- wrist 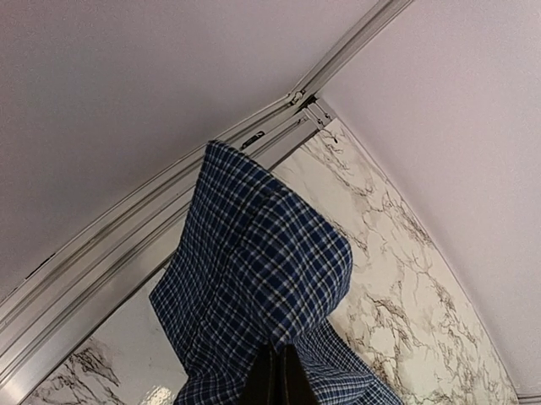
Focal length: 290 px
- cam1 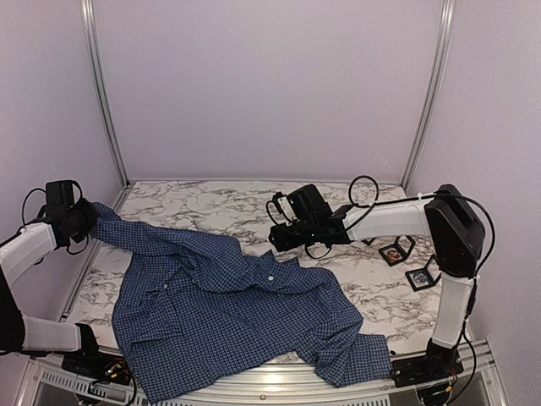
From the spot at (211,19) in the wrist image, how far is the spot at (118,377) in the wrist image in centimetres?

I get 26 cm.

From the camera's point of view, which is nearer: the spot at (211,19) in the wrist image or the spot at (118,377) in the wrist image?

That would be the spot at (211,19) in the wrist image.

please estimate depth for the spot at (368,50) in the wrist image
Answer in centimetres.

Depth: 39 cm.

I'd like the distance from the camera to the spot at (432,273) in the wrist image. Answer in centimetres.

Somewhere near 45 cm.

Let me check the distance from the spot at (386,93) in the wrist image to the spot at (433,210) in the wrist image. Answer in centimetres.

24 cm or so.

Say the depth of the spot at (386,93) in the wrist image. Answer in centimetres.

The camera is 42 cm from the spot at (386,93) in the wrist image.

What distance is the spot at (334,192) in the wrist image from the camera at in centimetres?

38 cm, roughly.

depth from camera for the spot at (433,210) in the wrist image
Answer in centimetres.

Around 49 cm.

